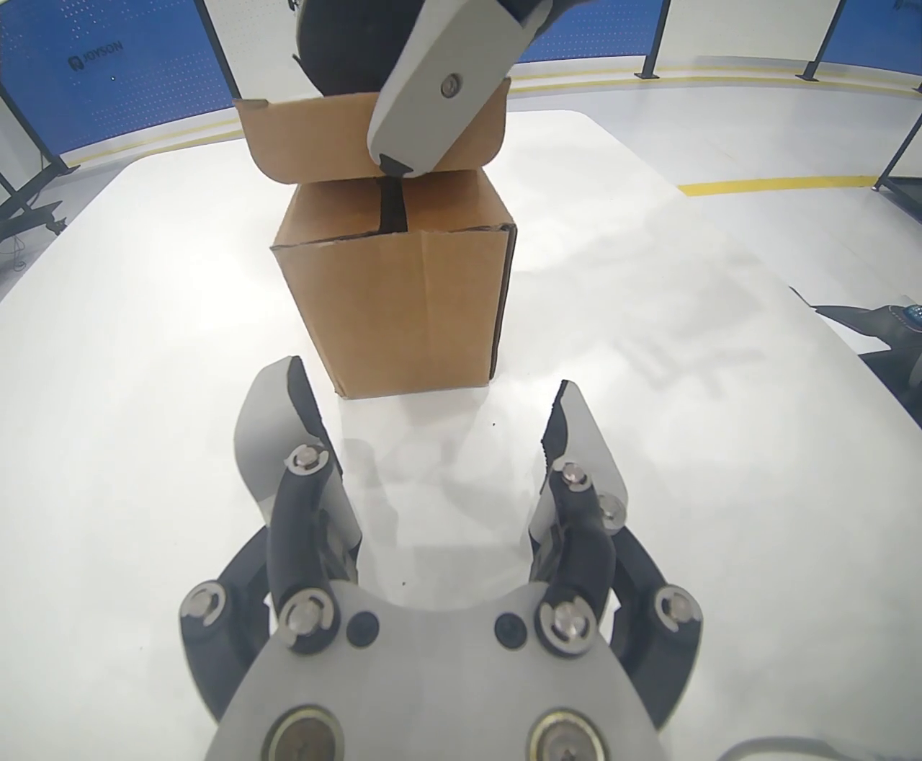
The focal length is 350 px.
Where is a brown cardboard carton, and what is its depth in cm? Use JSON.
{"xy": [395, 273], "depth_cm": 12.5}
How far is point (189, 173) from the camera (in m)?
0.374
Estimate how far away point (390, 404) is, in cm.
17.7
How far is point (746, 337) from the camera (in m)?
0.196
